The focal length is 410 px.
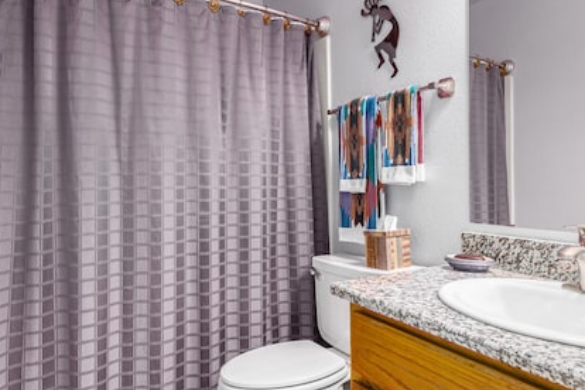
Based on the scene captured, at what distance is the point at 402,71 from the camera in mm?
1590

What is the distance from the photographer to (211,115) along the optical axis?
1739 mm

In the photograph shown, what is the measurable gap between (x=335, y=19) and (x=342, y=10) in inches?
2.4

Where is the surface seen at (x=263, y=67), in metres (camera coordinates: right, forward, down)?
(-0.13, 1.87, -0.60)

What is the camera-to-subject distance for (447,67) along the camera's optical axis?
1.40m

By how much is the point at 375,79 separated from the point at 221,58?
69 cm

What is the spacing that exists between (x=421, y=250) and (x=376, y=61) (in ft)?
2.66

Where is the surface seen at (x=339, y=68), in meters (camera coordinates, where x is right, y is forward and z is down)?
(0.23, 1.95, -0.62)

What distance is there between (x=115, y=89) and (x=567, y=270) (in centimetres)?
162

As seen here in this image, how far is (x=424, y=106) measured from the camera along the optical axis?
1.50 m

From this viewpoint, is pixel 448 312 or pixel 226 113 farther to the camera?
pixel 226 113

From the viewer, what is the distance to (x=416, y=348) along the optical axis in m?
0.85

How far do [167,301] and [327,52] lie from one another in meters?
1.37

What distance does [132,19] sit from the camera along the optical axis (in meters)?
1.58

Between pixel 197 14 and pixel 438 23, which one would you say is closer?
pixel 438 23

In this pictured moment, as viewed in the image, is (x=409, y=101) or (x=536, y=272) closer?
(x=536, y=272)

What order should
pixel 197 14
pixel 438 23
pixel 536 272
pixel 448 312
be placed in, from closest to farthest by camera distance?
1. pixel 448 312
2. pixel 536 272
3. pixel 438 23
4. pixel 197 14

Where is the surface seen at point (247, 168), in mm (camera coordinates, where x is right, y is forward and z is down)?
(-201, 1841, -121)

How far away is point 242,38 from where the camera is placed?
1835 millimetres

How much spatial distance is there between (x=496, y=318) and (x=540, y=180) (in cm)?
61

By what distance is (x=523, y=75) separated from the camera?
123 cm

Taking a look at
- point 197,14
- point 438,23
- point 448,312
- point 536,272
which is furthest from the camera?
point 197,14

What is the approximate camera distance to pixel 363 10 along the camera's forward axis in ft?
5.76
